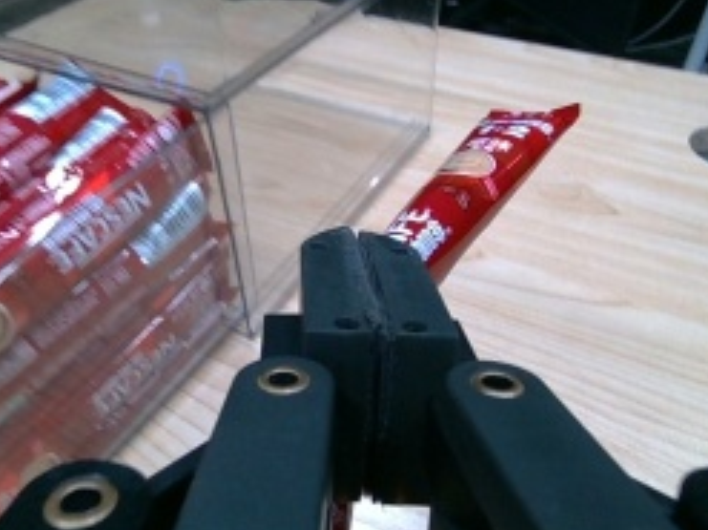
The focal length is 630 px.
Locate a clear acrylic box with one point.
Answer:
[328,50]

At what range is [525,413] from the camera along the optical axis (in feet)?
0.226

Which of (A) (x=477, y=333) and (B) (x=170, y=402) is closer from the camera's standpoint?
(B) (x=170, y=402)

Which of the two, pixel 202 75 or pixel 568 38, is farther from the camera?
pixel 568 38

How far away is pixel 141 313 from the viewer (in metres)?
0.205

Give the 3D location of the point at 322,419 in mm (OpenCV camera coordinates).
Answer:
(-3, 16, 66)

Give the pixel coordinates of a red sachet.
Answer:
[482,179]

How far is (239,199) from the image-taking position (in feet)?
0.714

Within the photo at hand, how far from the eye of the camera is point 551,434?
66 millimetres

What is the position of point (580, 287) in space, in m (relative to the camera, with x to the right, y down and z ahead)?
(0.099, 0.010, 0.283)

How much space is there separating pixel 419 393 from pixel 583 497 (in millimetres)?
27

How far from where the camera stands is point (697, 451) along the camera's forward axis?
225 mm

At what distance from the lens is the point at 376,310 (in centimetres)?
8.7

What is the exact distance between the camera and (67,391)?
18.6 cm

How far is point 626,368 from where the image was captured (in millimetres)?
251

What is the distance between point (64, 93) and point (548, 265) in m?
0.217

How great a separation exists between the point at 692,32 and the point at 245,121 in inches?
75.05

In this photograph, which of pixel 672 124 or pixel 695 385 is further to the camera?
pixel 672 124

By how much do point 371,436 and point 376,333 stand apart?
0.046ft
